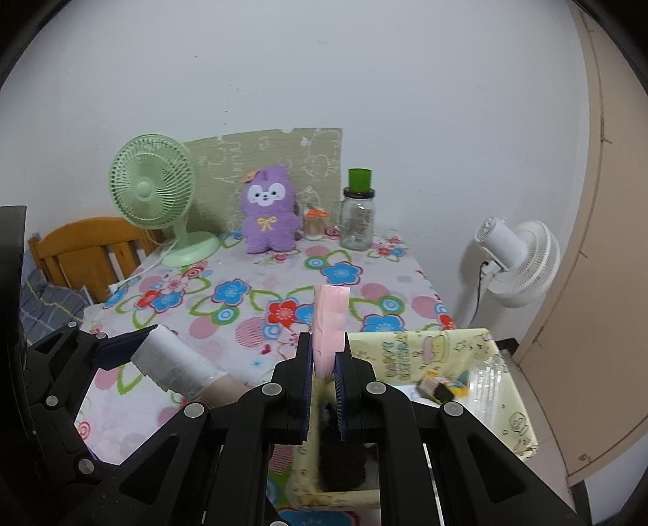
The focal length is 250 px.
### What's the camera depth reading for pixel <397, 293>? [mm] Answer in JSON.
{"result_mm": 444}

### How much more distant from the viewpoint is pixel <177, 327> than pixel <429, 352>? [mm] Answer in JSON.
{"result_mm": 132}

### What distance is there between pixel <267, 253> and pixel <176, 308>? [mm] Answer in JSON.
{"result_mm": 249}

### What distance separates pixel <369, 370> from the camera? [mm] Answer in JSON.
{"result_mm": 94}

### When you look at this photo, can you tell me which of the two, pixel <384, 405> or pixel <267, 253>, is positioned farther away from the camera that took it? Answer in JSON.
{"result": "pixel <267, 253>"}

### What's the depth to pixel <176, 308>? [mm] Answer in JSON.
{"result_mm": 411}

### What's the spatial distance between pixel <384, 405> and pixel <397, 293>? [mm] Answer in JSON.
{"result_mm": 394}

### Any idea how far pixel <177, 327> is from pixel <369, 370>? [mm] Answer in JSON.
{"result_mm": 386}

